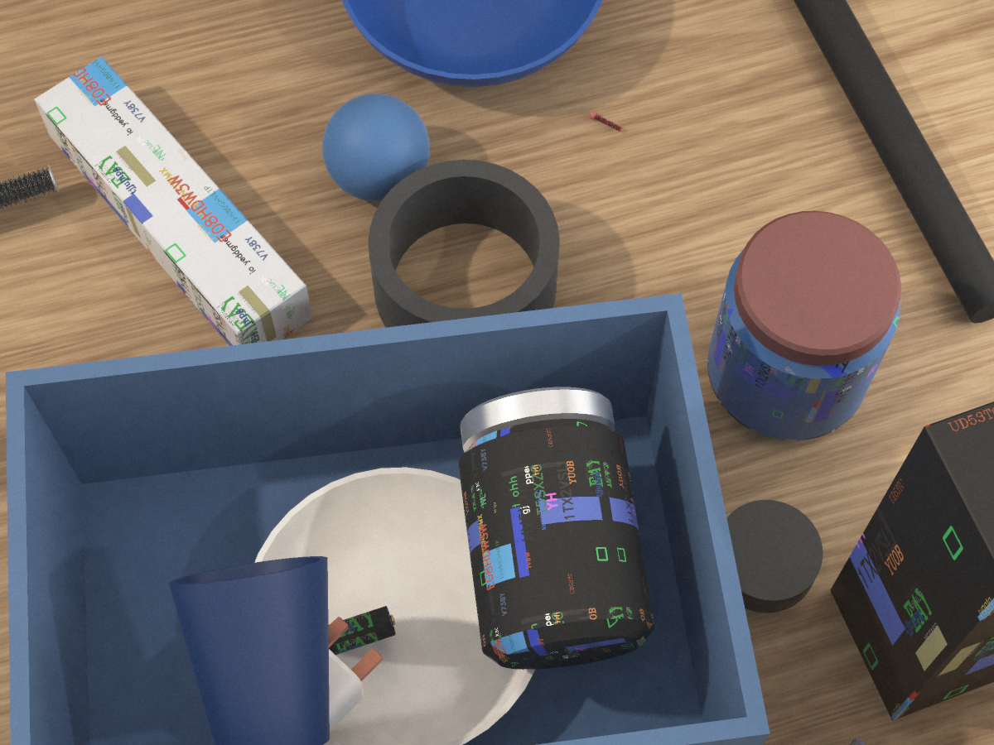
Input: If you measured straight from the jar near 552,531 to the cup near 260,649 with a ruler, what would you get?
Output: 132mm.
Input: Which one is closer to the lens, the cup near 260,649 or the ball near 373,145, in this image?
Output: The cup.
Input: Find the depth of the spot at 416,354.
Output: 775mm.
